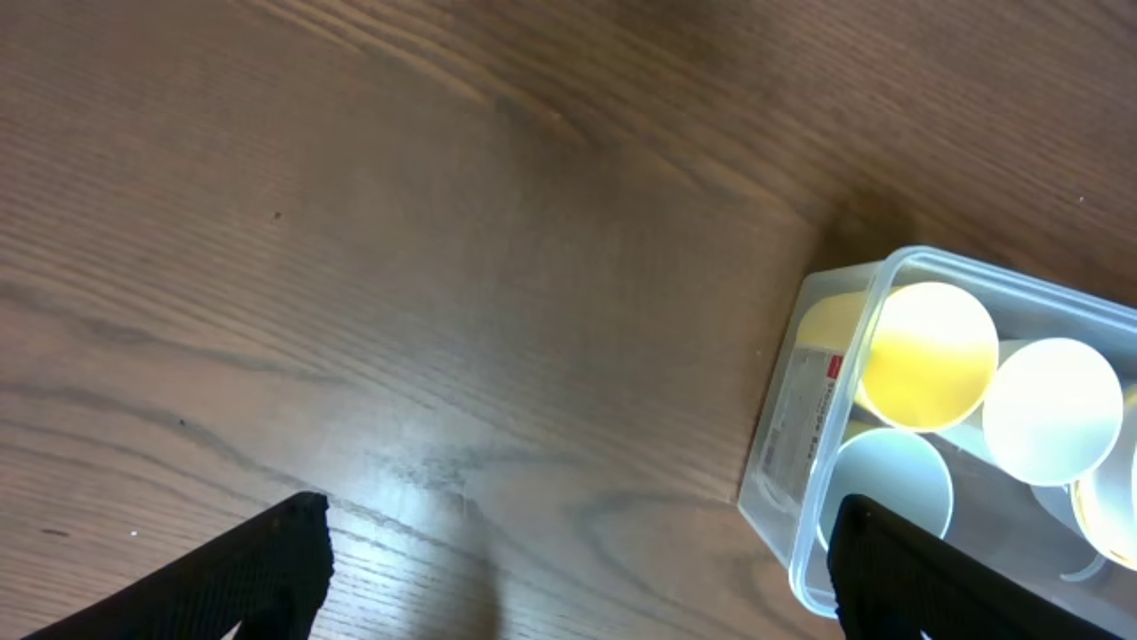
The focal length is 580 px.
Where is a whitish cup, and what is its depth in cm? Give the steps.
Position in the image: (1052, 406)
Edges: (1029, 483), (1076, 341)
Apparent span = sqrt((1076 - 1029)**2 + (483 - 341)**2) = 150 px
Actual span ~ 7.7 cm
Distance from the camera = focal length * actual span / apparent span = 580 * 7.7 / 150 = 29.8 cm
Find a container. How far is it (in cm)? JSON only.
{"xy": [1004, 530], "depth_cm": 40.3}
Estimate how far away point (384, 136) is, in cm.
33.1
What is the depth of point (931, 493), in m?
0.300
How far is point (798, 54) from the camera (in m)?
0.361
